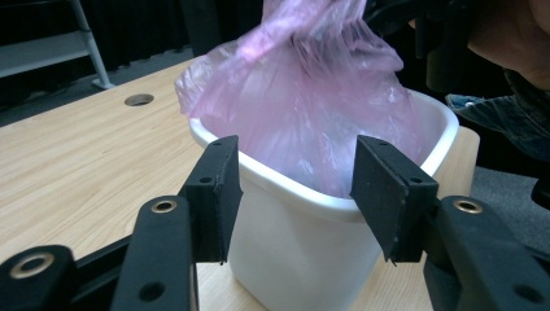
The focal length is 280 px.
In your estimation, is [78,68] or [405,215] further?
[78,68]

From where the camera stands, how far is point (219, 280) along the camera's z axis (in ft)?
0.789

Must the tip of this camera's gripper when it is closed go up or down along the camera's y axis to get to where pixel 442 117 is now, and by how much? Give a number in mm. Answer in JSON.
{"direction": "up", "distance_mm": 30}

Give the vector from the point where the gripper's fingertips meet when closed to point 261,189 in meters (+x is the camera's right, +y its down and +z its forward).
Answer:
(-0.016, 0.009, 0.024)

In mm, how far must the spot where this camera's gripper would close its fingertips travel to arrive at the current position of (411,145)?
86

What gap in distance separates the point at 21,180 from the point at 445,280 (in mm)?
433

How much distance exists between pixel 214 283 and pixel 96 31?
8.194ft

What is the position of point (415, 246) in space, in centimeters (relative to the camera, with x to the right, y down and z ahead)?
(3.8, 2.5, 7.6)

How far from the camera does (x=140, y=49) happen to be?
2438 millimetres

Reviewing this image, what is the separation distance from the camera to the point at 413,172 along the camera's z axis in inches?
3.03

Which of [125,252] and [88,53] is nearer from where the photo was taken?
[125,252]

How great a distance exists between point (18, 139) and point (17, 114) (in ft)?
5.849

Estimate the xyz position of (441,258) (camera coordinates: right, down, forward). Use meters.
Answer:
(0.040, 0.024, 0.066)

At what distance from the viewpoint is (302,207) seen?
105mm

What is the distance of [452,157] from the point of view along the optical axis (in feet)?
1.274

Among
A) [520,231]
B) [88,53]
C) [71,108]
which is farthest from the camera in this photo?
[88,53]

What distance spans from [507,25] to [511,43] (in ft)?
0.041

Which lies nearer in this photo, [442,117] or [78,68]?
[442,117]

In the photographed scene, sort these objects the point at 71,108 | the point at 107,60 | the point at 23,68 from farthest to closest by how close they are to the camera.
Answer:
the point at 107,60
the point at 23,68
the point at 71,108

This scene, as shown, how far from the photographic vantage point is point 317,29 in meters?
0.142

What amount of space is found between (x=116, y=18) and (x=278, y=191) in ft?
8.721

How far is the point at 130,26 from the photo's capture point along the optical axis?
2301 millimetres

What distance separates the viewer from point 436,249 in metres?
0.068

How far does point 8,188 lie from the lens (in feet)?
1.054

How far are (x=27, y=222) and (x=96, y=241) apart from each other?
0.084m

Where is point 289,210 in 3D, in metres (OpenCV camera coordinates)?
(0.007, 0.025, 0.127)

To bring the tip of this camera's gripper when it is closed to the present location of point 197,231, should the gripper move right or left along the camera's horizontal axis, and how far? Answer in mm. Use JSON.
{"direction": "left", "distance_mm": 31}
